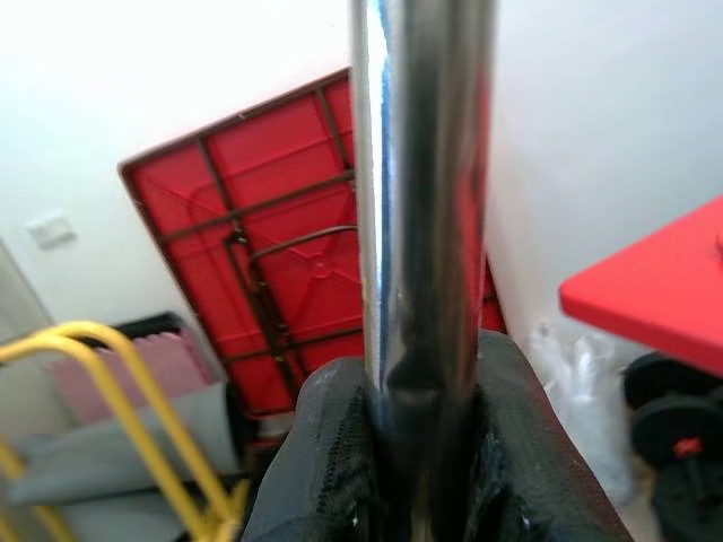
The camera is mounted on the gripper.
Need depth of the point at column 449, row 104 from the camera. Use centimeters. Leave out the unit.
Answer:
7
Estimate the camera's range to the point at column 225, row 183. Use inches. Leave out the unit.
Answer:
48
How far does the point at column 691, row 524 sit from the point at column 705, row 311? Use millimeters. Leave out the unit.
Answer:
760
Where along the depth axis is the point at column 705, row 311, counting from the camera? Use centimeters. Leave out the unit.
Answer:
39
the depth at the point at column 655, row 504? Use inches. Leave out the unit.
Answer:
37
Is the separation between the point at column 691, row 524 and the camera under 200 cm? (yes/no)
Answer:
Yes.
